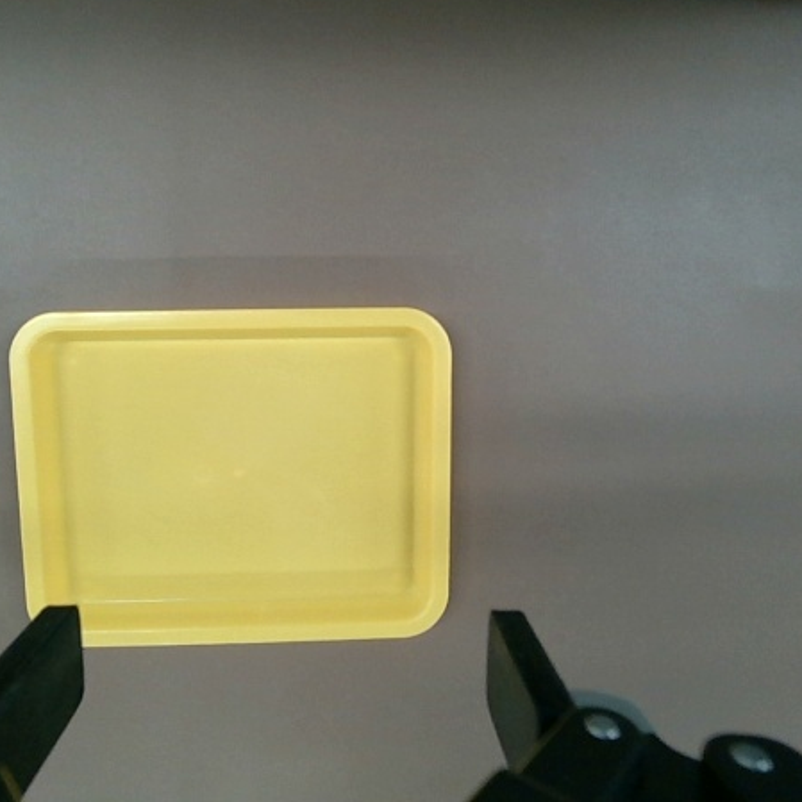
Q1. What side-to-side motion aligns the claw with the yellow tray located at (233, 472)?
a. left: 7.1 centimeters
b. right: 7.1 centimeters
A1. a

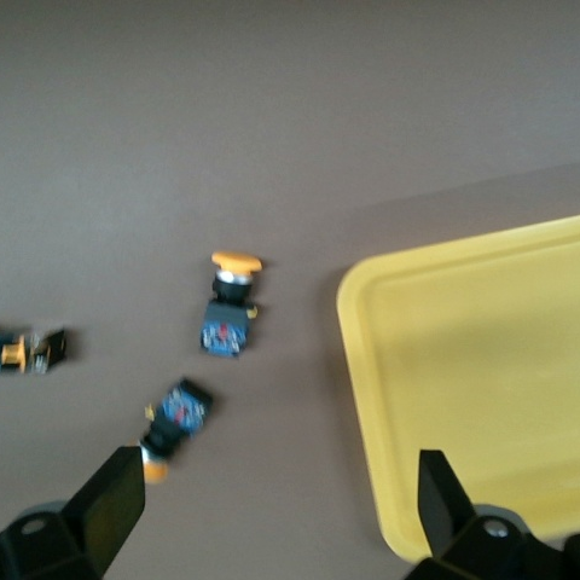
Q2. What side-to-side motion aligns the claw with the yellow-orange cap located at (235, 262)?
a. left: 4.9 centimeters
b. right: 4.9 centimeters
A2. a

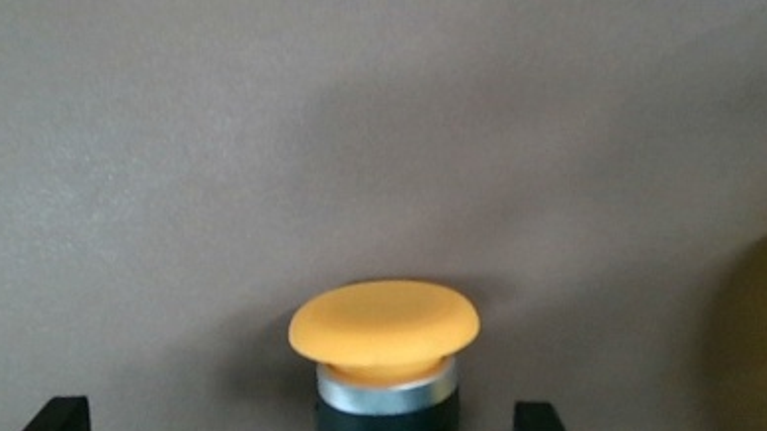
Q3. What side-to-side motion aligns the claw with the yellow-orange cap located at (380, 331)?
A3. right: 1.4 centimeters

